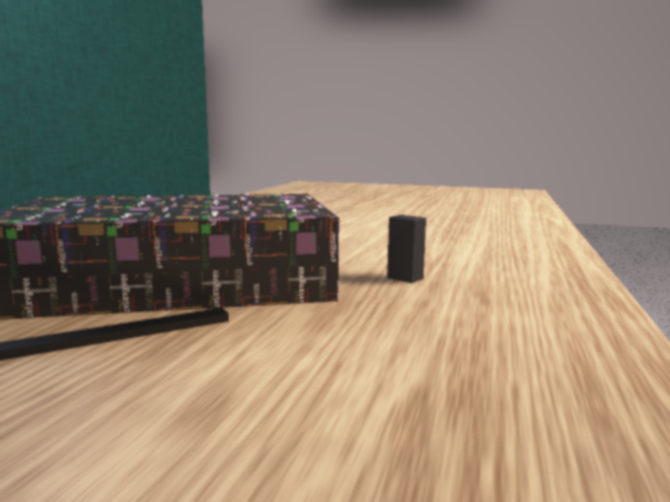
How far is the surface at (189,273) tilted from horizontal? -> 90 degrees.
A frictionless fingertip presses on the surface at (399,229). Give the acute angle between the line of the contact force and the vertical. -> 90 degrees.
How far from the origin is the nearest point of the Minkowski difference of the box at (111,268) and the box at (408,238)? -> 55 mm.
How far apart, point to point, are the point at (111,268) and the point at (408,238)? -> 230 mm.
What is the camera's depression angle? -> 13 degrees.
